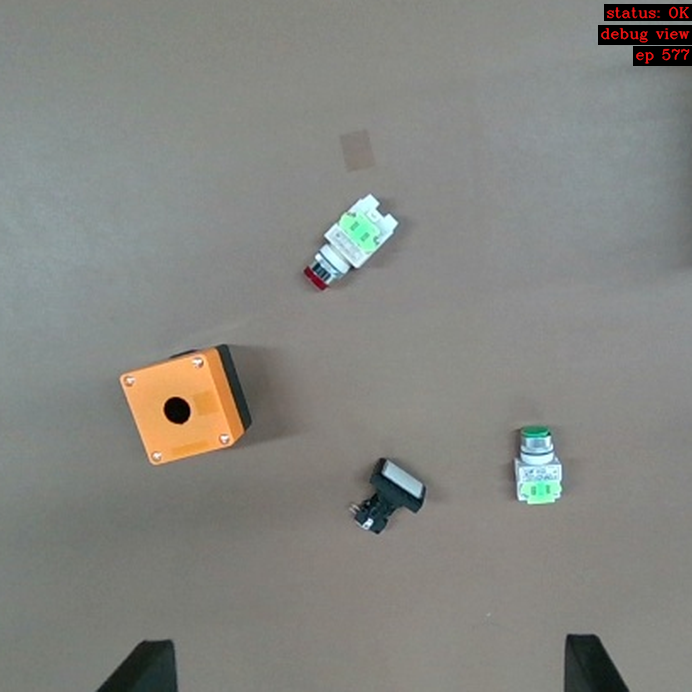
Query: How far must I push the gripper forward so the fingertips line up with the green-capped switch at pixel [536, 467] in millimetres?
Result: 406 millimeters
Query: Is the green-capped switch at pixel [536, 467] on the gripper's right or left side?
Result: right
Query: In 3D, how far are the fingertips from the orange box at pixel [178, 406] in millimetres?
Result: 407 millimeters
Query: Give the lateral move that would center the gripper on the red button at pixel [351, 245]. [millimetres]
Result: left by 43 millimeters
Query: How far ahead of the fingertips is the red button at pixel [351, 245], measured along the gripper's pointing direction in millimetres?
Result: 379 millimeters
